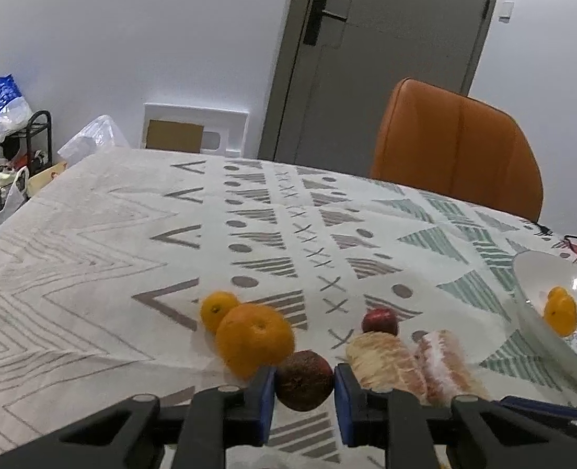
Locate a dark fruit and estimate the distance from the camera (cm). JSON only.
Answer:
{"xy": [304, 379], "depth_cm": 13.1}

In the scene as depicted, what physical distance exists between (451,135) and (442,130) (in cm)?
3.3

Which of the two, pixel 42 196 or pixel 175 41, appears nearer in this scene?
pixel 42 196

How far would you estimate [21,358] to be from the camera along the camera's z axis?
17.0cm

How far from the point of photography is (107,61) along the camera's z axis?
1.435m

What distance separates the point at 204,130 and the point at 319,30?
2.118 feet

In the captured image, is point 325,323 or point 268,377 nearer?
point 268,377

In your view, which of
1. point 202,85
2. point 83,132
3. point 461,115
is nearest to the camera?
point 461,115

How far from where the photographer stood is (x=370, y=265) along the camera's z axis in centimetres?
31.2

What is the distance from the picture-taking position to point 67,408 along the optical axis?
15.4 centimetres

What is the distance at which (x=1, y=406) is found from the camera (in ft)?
0.465

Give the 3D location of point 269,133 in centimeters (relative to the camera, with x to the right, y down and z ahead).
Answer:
(-8.5, -44.5, 166.7)

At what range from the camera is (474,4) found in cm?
141.6

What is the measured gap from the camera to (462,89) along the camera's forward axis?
161.8 centimetres

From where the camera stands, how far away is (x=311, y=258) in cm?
31.2

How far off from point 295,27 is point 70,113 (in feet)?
3.436

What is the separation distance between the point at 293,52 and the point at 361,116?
41.7 centimetres

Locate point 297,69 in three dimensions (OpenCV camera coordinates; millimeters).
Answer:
(32, -700, 1545)
